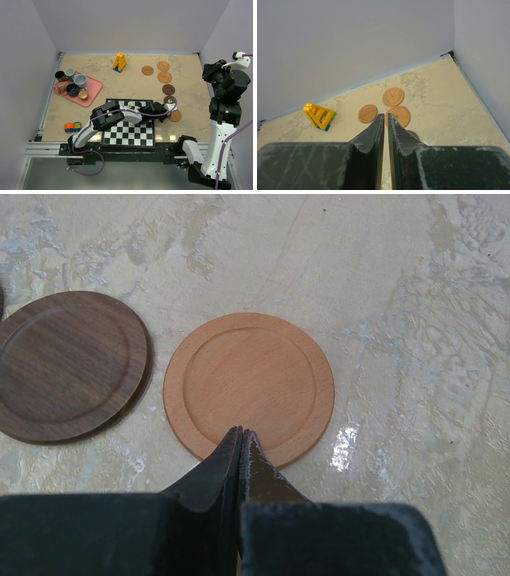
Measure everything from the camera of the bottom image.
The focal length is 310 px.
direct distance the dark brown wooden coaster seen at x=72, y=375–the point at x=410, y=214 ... 248 millimeters
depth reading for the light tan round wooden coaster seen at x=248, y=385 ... 164 millimeters
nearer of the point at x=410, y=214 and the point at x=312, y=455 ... The point at x=312, y=455
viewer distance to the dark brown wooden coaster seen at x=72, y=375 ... 162 millimeters
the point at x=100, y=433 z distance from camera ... 158 millimeters
